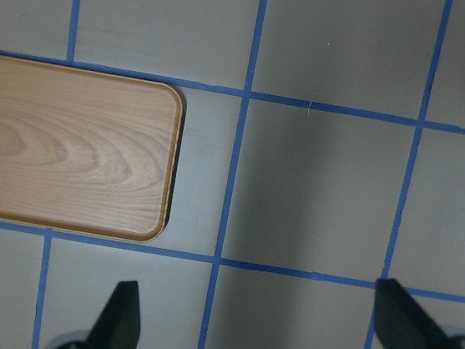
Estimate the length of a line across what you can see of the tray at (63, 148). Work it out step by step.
True span ≈ 22.3 cm
Opposite edges: (47, 226), (73, 68)
Apparent span = √((73 − 47)² + (226 − 68)²) = 160 px
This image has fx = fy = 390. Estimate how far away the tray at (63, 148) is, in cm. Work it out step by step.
Depth = focal length × true span / apparent span = 390 × 22.3 / 160 = 54.4 cm
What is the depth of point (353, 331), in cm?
56.6
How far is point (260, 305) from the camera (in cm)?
56.1
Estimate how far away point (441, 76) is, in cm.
52.3
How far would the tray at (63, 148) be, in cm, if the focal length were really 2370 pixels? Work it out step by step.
Depth = focal length × true span / apparent span = 2370 × 22.3 / 160 = 330.3 cm
